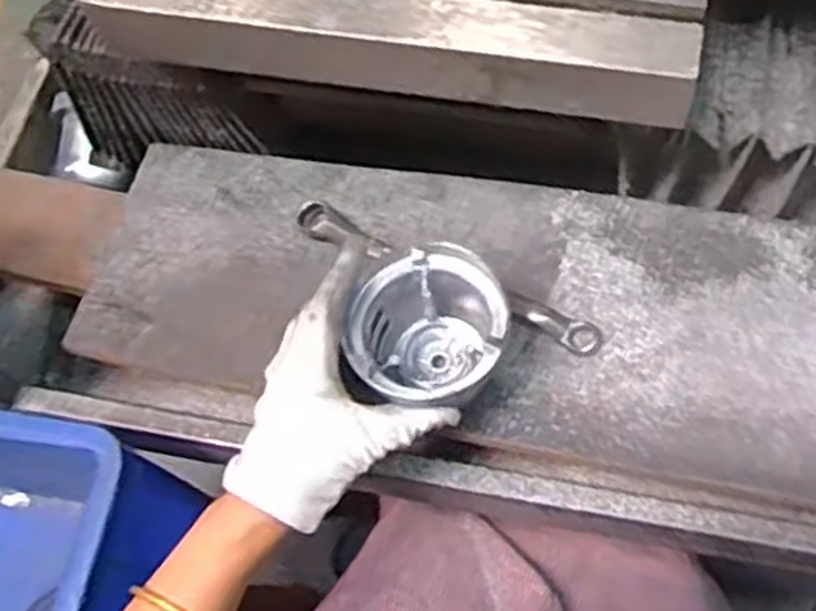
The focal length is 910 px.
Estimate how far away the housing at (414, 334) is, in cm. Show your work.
Endpoints: (341, 322), (511, 322)
Actual size: about 10.0 cm
Size in the image = 511 - 341 = 170 px
Distance = focal length * actual size / size in the image = 910 * 10.0 / 170 = 53.5 cm
